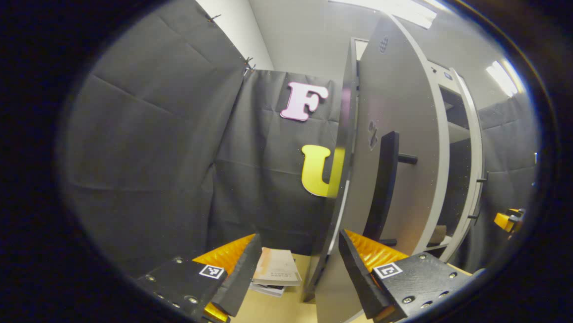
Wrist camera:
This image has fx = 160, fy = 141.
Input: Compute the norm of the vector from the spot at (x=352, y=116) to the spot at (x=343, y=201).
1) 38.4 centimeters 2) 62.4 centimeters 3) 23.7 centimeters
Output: 3
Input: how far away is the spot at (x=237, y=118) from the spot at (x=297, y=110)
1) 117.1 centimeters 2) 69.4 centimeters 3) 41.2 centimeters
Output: 3
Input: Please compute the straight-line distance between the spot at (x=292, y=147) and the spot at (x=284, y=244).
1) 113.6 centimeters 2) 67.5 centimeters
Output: 2
